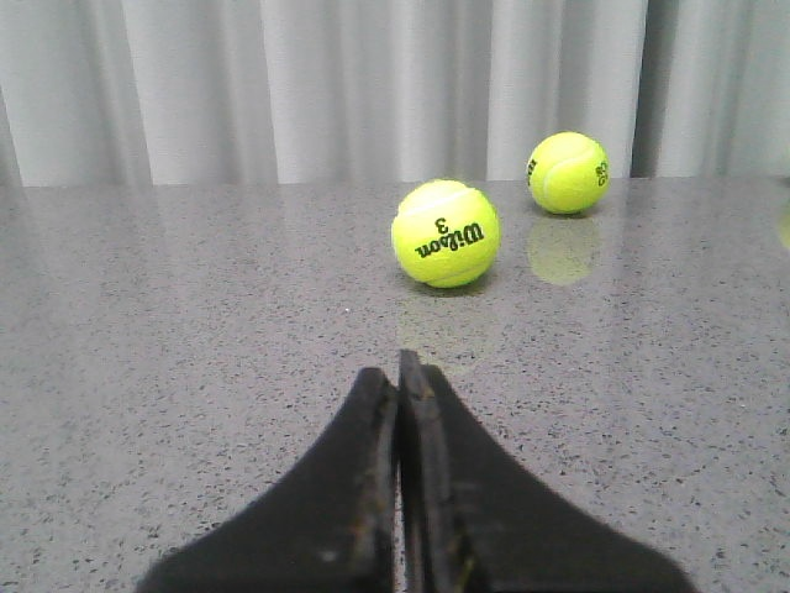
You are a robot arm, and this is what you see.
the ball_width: 70 mm.
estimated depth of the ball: 374 mm.
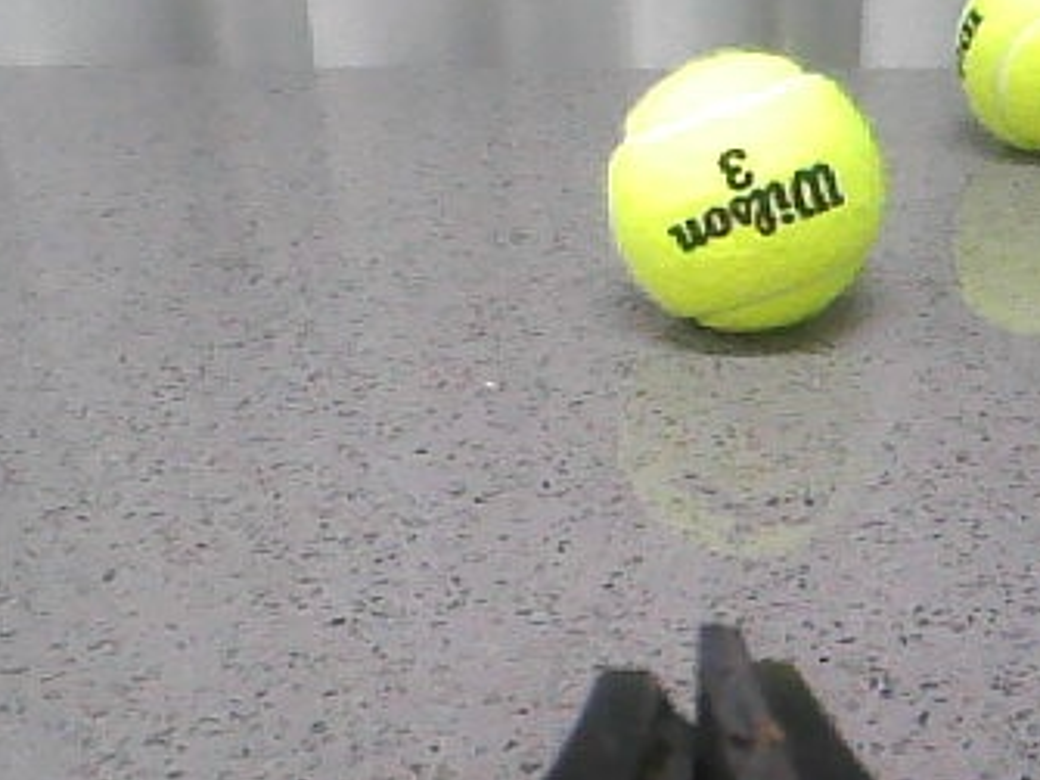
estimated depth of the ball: 364 mm.
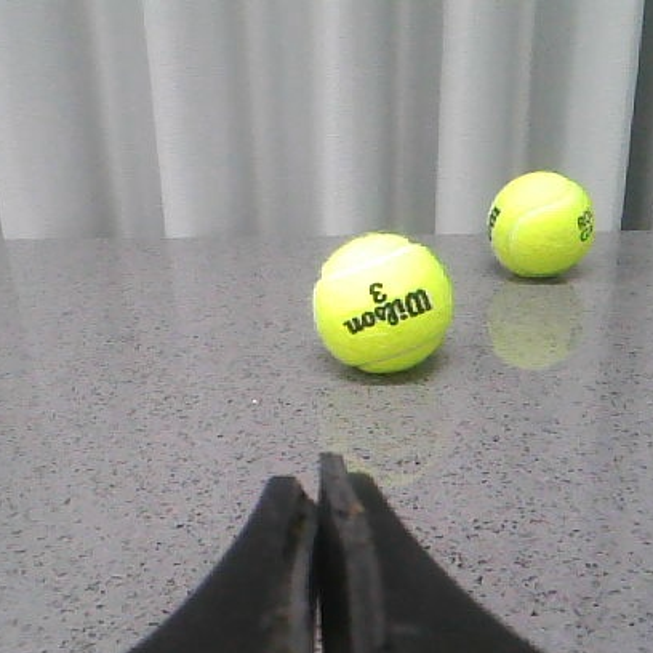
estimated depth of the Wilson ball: 374 mm.
